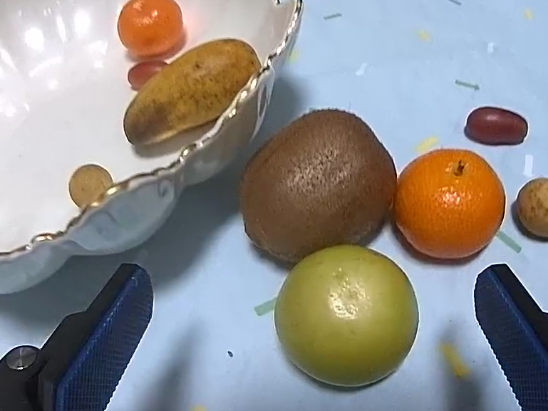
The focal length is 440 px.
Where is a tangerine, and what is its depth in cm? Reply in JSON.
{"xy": [149, 24], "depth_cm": 26.1}
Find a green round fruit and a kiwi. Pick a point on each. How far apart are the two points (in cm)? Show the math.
Green round fruit: at (345, 316), depth ~ 12.0 cm
Kiwi: at (318, 191), depth ~ 15.4 cm
Difference across the image ~ 3.5 cm
Depth difference = 15.4 - 12.0 = 3.4 cm
Straight-line distance = sqrt(difference across the image**2 + depth difference**2) = sqrt(3.5**2 + 3.4**2) = 4.9 cm
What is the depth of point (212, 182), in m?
0.21
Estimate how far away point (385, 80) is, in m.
0.26
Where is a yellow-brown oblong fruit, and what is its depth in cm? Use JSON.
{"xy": [194, 91], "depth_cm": 19.6}
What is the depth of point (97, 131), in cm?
23.5
